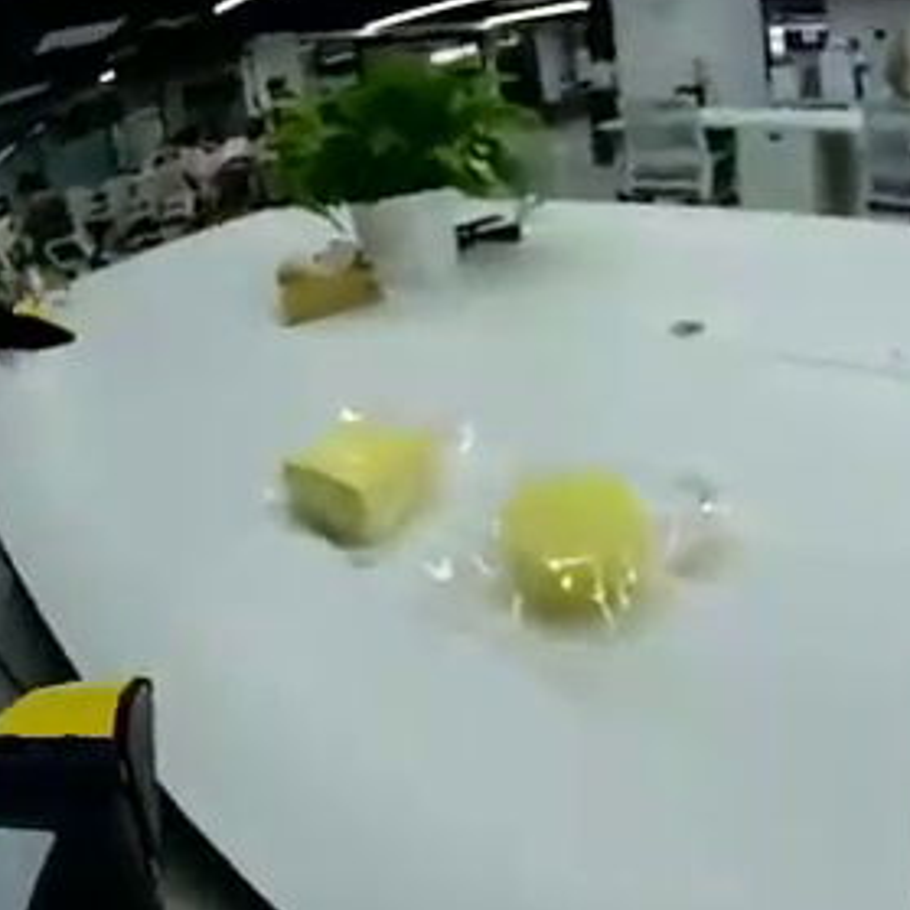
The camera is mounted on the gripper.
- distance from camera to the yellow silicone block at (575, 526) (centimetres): 34.9
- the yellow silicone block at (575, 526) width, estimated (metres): 0.073
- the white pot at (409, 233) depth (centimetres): 90.0
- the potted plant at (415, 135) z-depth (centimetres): 84.5
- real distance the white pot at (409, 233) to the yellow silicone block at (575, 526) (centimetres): 64.5
